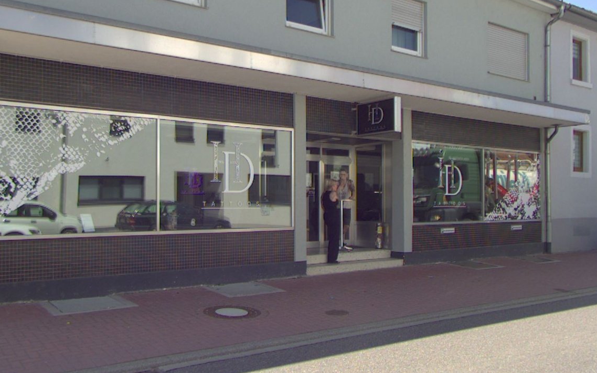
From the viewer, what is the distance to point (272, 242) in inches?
379

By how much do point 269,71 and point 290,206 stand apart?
265 centimetres

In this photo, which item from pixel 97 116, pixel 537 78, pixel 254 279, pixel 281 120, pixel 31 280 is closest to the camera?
pixel 31 280

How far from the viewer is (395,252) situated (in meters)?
12.0

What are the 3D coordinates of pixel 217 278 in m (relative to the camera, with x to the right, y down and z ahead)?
(-1.41, 1.54, 8.86)

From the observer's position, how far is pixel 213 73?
8.42 metres

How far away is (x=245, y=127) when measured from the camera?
9462 mm

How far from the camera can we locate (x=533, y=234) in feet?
51.4

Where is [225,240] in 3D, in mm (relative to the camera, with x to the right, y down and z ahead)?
(-1288, 908, 8966)

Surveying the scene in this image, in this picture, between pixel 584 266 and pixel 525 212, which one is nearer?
pixel 584 266

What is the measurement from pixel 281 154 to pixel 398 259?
380cm

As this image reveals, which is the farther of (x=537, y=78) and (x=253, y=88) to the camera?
(x=537, y=78)

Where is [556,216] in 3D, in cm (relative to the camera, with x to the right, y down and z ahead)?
(739, 86, 1635)

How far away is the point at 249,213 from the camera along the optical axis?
9412 mm

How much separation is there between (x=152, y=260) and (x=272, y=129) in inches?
145

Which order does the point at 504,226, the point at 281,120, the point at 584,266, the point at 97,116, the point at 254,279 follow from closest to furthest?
the point at 97,116 < the point at 254,279 < the point at 281,120 < the point at 584,266 < the point at 504,226

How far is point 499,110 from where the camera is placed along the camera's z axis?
13.3 m

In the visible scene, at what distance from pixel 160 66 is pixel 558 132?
12.9m

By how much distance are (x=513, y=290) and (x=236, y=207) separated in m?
4.88

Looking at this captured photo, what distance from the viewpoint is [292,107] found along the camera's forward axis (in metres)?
9.97

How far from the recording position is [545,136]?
15.9m

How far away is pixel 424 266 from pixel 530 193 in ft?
19.6

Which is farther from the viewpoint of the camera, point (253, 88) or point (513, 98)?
point (513, 98)
